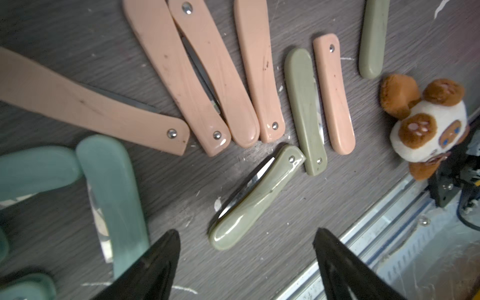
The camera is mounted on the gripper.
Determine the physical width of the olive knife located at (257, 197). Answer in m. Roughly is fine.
0.03 m

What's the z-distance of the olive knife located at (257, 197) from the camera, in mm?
134 mm

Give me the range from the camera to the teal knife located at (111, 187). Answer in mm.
97 mm

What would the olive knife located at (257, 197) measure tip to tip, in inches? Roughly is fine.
4 in

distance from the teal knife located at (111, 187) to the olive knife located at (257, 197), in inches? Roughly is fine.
4 in

